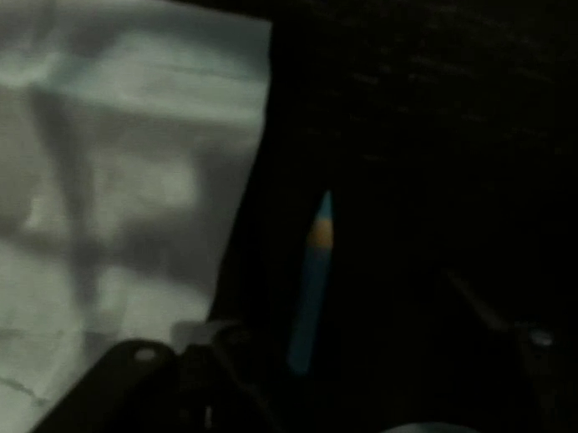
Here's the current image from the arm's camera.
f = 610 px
the spot at <66, 368> depth:
0.166 m
spatial distance the spot at <166, 153> to the spot at <66, 368>:
0.072 m
depth to the spot at <58, 172>:
0.139 m
camera-to-spot at <32, 64> distance:
0.125 m
camera depth of the spot at <134, 173>:
0.141 m
the spot at <134, 173> to the spot at <160, 96> dist:
0.020 m
depth reading for the spot at <84, 62>:
0.128 m
